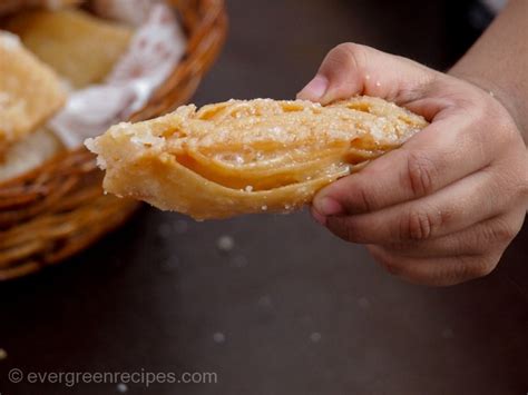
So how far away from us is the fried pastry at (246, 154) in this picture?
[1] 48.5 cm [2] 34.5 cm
2
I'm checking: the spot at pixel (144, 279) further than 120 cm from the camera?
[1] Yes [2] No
2
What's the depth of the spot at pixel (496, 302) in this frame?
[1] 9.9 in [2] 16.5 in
2
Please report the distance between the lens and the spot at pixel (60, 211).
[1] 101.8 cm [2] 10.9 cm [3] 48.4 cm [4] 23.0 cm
3
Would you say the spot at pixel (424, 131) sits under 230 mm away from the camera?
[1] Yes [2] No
2
